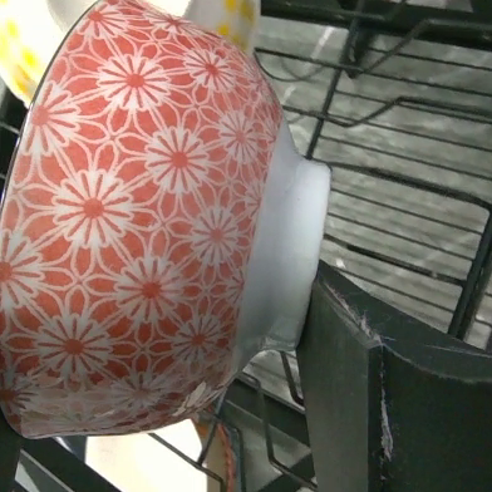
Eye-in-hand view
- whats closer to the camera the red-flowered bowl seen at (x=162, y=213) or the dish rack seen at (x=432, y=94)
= red-flowered bowl
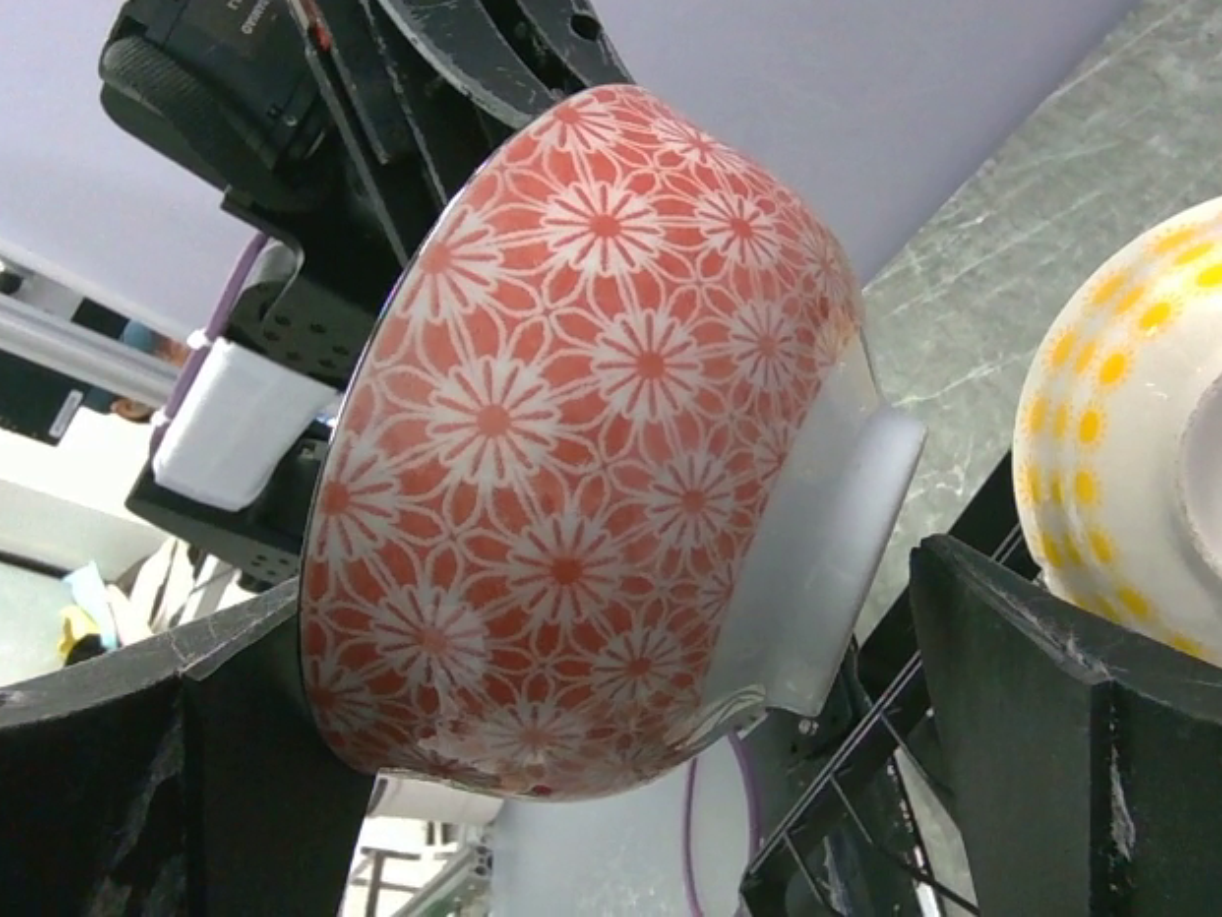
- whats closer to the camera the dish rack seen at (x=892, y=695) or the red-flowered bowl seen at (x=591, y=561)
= red-flowered bowl
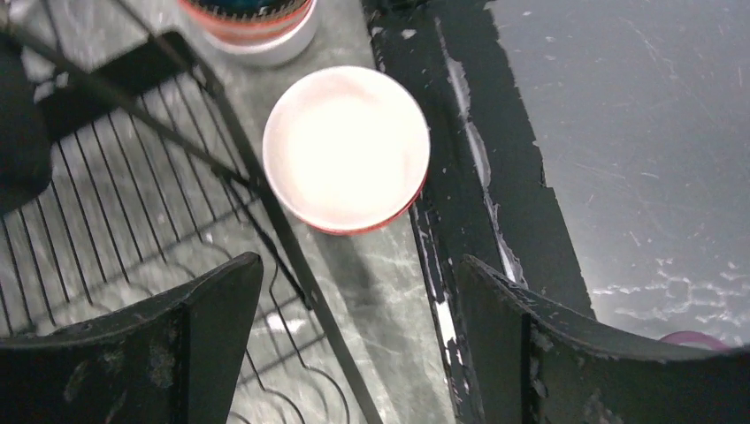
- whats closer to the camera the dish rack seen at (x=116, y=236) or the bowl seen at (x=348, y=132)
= bowl
